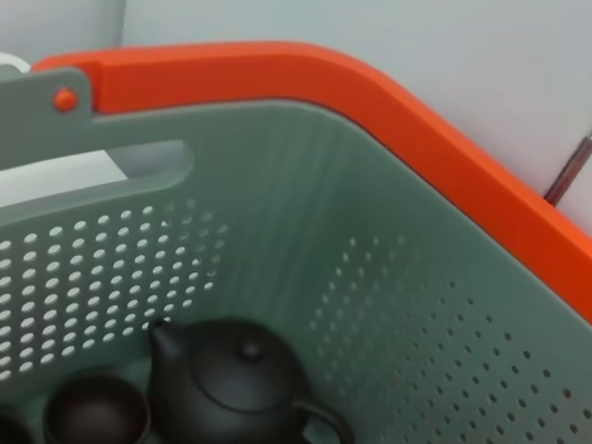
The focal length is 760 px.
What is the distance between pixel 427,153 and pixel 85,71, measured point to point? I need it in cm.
13.9 cm
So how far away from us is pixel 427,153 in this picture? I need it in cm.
31.7 cm
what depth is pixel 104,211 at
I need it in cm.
32.3 cm
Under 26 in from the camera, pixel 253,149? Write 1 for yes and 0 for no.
1
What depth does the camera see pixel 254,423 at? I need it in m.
0.360 m
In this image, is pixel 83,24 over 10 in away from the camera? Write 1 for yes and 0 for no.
1
